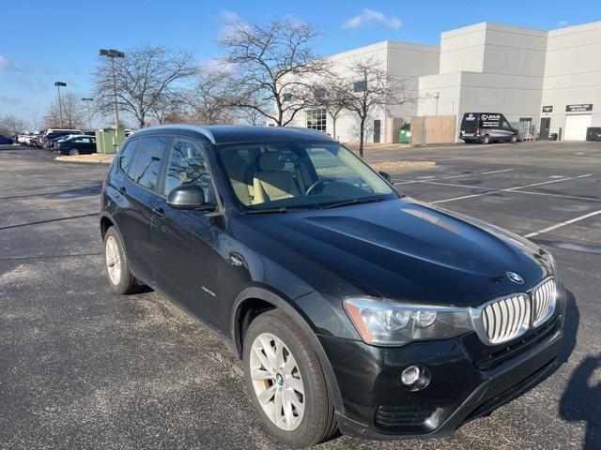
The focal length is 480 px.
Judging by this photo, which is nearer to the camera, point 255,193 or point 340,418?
point 340,418

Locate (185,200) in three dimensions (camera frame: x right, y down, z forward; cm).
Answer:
(-75, -16, 314)

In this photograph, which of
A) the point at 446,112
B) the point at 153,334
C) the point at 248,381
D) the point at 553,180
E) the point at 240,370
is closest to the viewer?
the point at 248,381

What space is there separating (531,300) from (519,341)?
239 millimetres

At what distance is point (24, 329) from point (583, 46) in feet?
203

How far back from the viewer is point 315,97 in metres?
20.5

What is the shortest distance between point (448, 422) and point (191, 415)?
1.58 meters

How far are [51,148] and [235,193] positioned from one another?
146 feet

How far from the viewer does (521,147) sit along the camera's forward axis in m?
40.1

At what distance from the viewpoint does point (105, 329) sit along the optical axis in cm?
429

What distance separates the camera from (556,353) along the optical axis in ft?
9.12

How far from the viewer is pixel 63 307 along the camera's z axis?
4840 mm

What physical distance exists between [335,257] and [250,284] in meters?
0.56

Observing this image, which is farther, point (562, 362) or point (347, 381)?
point (562, 362)

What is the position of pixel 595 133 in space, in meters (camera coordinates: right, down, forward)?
(30.85, -9.56, 50.16)

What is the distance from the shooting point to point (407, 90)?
56.7 meters

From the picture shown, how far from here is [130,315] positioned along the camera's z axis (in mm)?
4594

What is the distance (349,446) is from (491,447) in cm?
79

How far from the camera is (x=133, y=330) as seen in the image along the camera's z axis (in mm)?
4258

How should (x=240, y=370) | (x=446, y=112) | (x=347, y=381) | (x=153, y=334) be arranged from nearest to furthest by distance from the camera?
(x=347, y=381) → (x=240, y=370) → (x=153, y=334) → (x=446, y=112)

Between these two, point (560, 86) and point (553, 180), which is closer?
point (553, 180)

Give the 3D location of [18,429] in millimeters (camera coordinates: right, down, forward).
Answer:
(-1676, 1219, 2852)

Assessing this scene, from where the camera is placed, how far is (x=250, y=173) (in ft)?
11.6
